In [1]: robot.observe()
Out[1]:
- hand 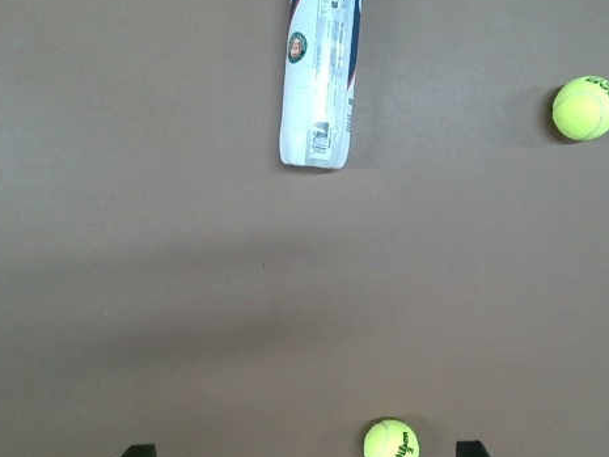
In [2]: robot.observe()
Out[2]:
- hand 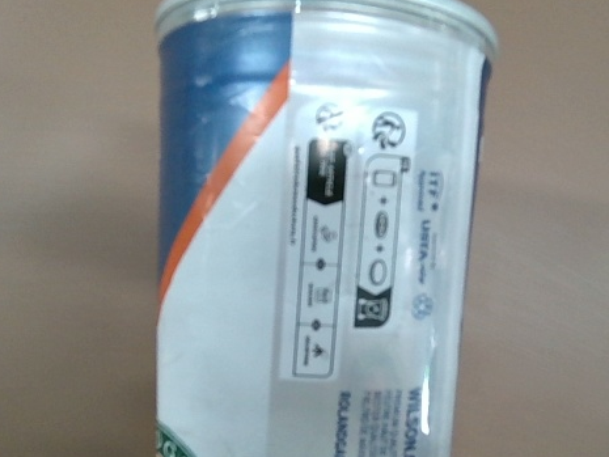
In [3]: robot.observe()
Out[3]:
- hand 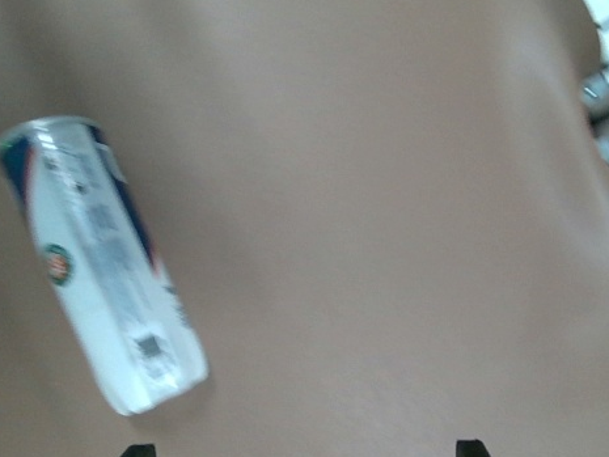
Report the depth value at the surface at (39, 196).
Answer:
35.6cm.
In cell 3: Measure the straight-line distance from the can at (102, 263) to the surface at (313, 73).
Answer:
23.7cm.
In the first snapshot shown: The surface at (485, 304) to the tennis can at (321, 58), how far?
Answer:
34.2cm.
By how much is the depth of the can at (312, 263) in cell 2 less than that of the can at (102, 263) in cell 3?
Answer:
27.7cm.
